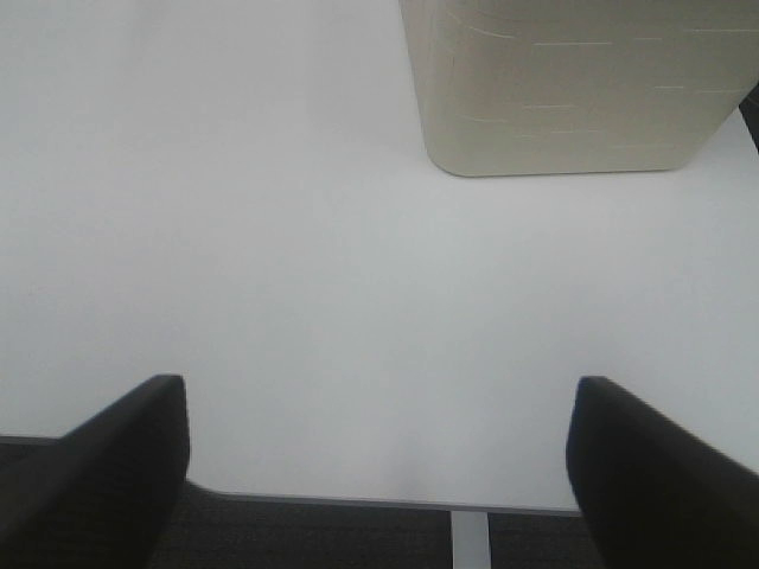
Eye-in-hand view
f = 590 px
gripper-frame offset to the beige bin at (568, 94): 12 cm to the right / 4 cm up / 28 cm forward
